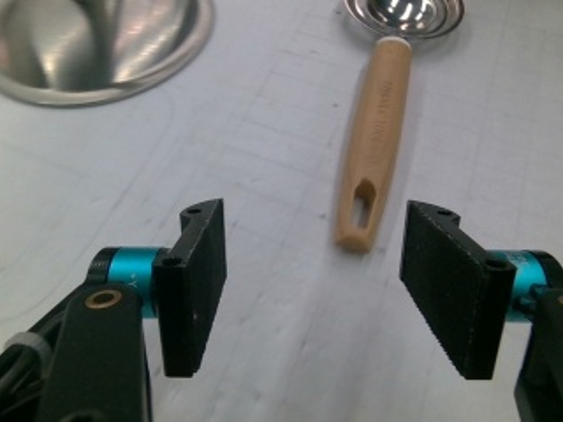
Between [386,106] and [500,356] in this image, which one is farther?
[386,106]

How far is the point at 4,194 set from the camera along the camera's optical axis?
18.3cm

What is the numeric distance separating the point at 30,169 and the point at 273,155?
0.403 feet

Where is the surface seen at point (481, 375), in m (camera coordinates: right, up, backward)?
(0.040, -0.033, -0.077)

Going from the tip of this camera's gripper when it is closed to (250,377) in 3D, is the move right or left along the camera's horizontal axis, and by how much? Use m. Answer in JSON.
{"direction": "left", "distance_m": 0.020}

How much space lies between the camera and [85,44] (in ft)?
0.740

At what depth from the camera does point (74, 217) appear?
17.7 centimetres

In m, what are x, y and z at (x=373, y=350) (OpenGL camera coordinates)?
(0.036, -0.054, -0.148)

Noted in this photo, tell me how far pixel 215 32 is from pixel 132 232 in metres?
0.145

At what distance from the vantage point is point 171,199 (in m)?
0.182

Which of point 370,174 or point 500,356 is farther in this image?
point 370,174

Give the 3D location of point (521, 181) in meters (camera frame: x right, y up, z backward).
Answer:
(0.118, 0.014, -0.188)

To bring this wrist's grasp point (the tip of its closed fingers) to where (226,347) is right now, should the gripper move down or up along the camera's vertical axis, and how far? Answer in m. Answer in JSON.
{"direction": "down", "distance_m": 0.046}

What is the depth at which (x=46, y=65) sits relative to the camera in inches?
8.60

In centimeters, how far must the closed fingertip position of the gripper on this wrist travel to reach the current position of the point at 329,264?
5.6

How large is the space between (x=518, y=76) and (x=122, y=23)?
0.241 metres

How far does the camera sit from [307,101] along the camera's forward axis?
214 millimetres

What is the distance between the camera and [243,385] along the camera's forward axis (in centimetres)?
14.2

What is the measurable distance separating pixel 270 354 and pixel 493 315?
3.72 inches

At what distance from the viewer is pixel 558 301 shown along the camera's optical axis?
0.217 ft

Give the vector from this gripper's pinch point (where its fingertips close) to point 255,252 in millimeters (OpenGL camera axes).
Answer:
(-20, -11, -55)

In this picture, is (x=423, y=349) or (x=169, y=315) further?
(x=423, y=349)

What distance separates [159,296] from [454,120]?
190 mm

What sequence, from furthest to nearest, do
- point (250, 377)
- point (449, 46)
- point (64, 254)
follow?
point (449, 46) > point (64, 254) > point (250, 377)

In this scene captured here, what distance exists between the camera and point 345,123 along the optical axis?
206mm

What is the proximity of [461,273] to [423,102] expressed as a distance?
0.526 ft

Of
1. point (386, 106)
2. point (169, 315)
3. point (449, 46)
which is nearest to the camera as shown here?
point (169, 315)
